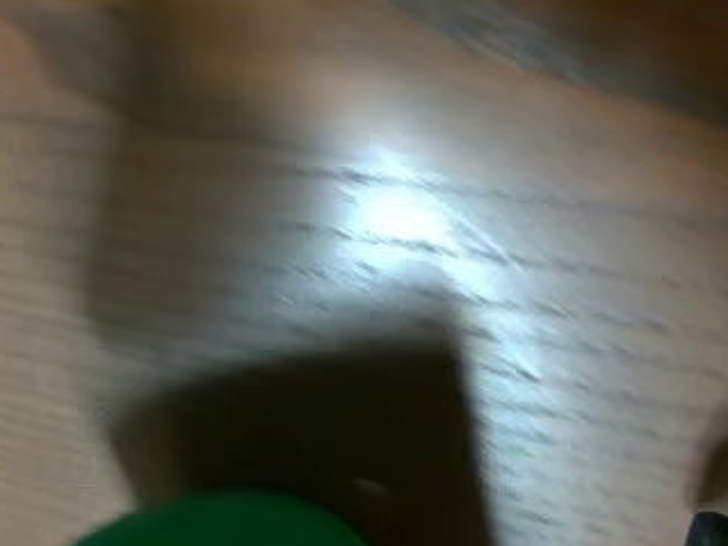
depth of pixel (x=238, y=442): 4.6 in
camera depth of pixel (x=484, y=359): 3.9 in
pixel (x=400, y=453) distance to camera: 4.3 in
pixel (x=464, y=55) depth value: 3.2 in
camera depth of pixel (x=466, y=350): 3.9 in
true distance pixel (x=206, y=90) to pixel (x=332, y=142): 0.6 in
spatial distance pixel (x=238, y=442) to pixel (x=466, y=350): 1.6 in
estimated depth of pixel (x=206, y=90): 3.5 in
